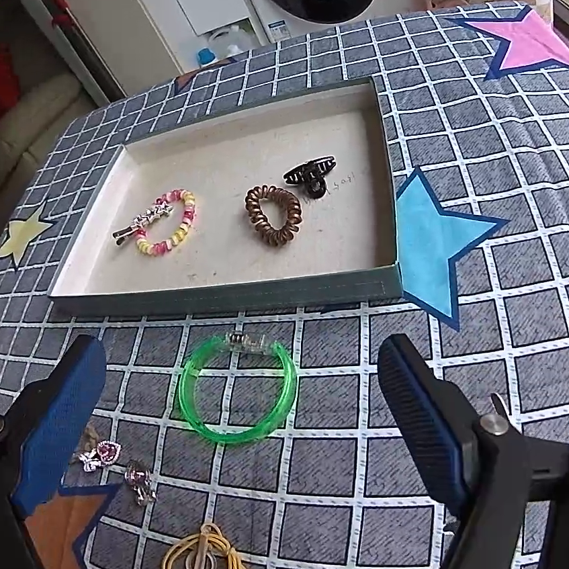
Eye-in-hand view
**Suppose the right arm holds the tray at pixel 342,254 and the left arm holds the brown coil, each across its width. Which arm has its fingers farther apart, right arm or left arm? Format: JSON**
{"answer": "right arm"}

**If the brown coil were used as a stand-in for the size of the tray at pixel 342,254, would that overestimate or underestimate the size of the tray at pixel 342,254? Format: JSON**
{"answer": "underestimate"}

